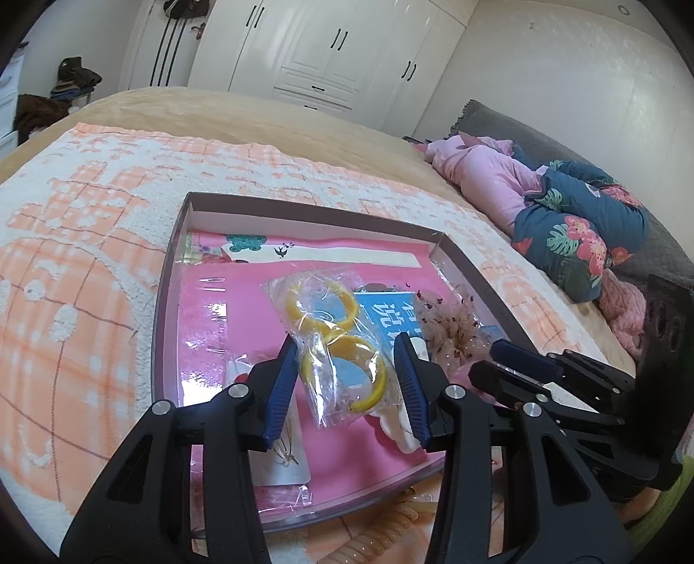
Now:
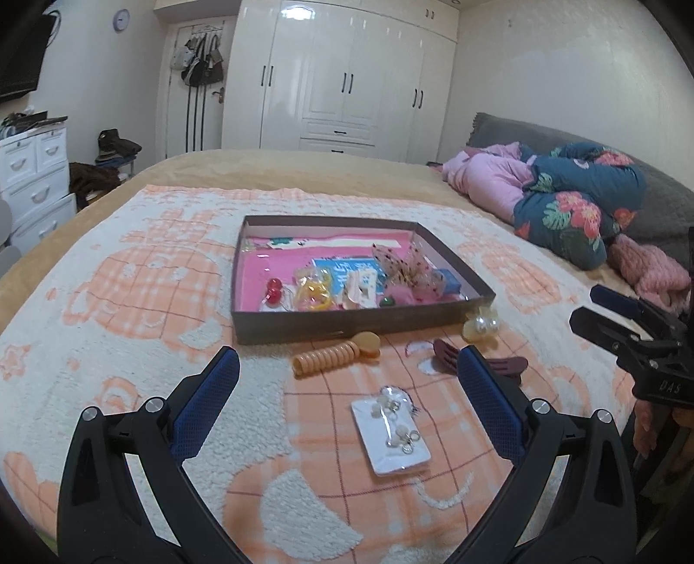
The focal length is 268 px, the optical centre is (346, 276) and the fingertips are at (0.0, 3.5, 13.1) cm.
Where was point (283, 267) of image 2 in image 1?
[253, 312]
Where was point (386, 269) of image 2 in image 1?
[428, 327]
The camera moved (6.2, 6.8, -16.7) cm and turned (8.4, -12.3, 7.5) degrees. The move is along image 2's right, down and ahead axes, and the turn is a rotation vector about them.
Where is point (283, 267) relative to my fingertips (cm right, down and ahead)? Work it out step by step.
Match in image 1: (253, 312)
Lens distortion: small
Without the rotation = (253, 312) rotated by (-8.4, 12.3, -7.5) degrees = (320, 359)
Parallax in y = 359 - 267 = 92 px
Pixels from centre = 359 - 276 = 83 px
Depth = (focal length · move down - pixels from centre · move ahead) / parallax = (268 · 6.8 - 83 · (-16.7)) / 92 = (1822.4 - (-1386.1)) / 92 = 3208.5 / 92 = 34.9 cm
Right of the camera = (x - centre x) · depth / focal length = (283 - 346) · 34.9 / 268 = -8.2 cm
Down from the camera = (y - centre y) · depth / focal length = (267 - 276) · 34.9 / 268 = -1.2 cm
Offset = (right, down, depth) - fingertips = (-8.2, -1.2, 34.9) - (0.0, 3.5, 13.1) = (-8.2, -4.7, 21.8) cm
Between the fingers? no
